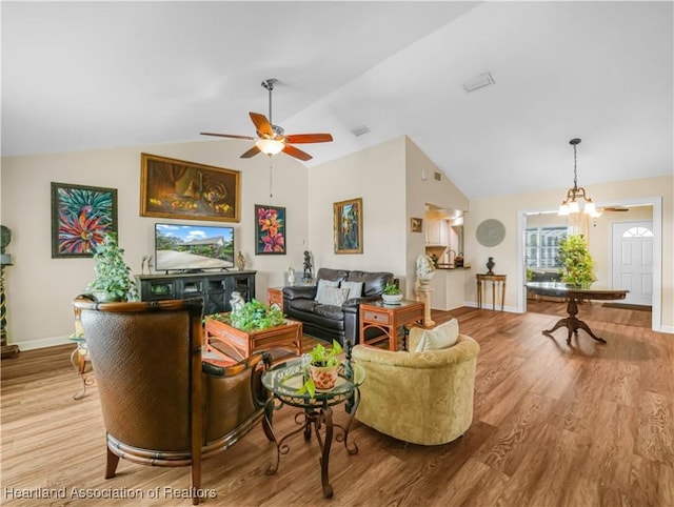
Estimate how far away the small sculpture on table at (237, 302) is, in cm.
364.1
